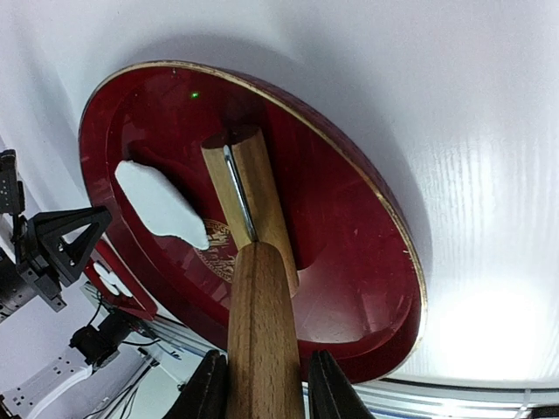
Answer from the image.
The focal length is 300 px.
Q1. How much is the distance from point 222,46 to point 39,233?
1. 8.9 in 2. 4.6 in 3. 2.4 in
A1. 1.

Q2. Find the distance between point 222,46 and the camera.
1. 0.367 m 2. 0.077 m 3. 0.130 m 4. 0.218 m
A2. 3.

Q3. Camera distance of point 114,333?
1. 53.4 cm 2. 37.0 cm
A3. 1.

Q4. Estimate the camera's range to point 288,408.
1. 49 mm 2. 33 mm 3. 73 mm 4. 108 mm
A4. 3.

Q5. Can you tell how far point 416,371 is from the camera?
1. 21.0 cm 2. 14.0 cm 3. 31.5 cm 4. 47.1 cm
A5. 1.

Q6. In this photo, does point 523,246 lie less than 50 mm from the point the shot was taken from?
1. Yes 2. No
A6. 2.

